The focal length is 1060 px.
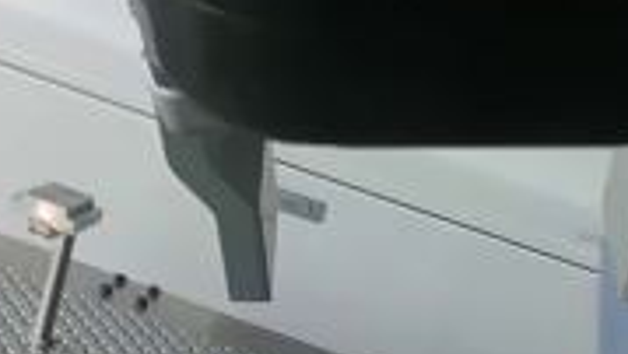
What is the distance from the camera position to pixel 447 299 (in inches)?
51.62

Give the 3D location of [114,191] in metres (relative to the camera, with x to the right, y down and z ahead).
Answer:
(-0.252, 0.018, 1.362)

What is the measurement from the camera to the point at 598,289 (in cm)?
127.9

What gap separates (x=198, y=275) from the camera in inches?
53.65

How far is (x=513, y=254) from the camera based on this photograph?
128.6 cm

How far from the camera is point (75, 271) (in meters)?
0.87

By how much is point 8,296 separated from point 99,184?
58.0 cm

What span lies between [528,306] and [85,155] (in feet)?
1.92

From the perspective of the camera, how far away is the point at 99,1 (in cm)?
158.7

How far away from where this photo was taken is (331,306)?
133.8 centimetres

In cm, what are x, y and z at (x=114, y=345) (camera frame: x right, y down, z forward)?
(-14.3, 12.1, 76.4)

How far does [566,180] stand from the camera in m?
1.46

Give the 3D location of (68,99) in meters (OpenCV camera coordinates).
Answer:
(-0.305, -0.095, 1.350)

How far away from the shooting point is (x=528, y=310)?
1299 millimetres

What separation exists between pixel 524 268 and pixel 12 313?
2.314ft
